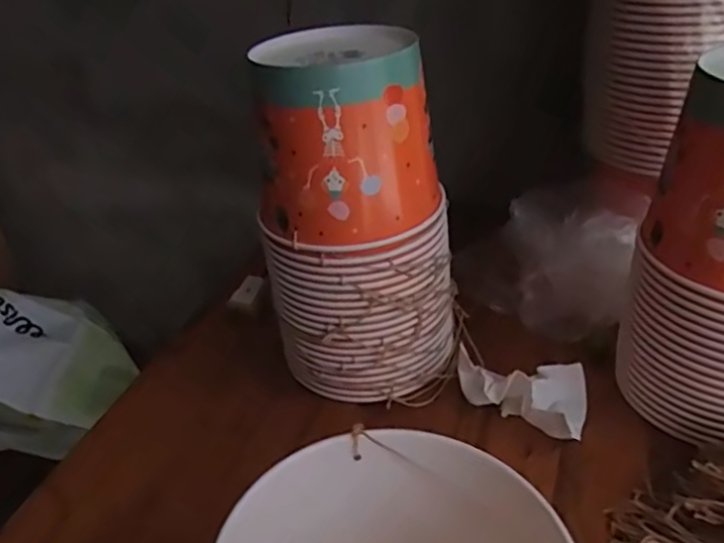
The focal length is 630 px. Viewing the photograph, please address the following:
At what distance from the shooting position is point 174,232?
1.08 meters

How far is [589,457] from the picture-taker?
49.1 centimetres

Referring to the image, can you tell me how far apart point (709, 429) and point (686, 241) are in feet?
0.50

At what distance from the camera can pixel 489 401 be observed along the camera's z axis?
523 millimetres

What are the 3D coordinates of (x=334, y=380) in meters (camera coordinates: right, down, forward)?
(-0.025, 0.097, 0.559)

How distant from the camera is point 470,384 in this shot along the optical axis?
1.721 ft

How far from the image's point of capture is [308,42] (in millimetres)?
489

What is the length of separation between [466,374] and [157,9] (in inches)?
29.43

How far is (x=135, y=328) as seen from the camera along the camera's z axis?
109.9cm

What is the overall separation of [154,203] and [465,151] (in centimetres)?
53.0

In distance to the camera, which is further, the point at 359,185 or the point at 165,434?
the point at 165,434

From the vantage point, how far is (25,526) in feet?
1.55

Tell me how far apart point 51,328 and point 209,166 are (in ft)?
1.23

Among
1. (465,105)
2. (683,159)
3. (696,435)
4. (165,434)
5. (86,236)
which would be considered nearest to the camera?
(683,159)

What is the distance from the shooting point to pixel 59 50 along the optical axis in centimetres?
89.2

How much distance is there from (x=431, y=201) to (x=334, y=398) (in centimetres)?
20.4

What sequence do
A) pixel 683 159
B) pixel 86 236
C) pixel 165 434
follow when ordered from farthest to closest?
pixel 86 236
pixel 165 434
pixel 683 159

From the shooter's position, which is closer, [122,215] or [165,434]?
[165,434]

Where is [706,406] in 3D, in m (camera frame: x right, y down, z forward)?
(0.260, 0.102, 0.473)

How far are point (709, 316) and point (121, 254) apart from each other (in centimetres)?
90.9

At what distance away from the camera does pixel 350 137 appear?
1.449ft

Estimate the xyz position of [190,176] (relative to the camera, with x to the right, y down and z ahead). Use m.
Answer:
(-0.290, -0.160, 1.061)

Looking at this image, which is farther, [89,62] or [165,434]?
[89,62]
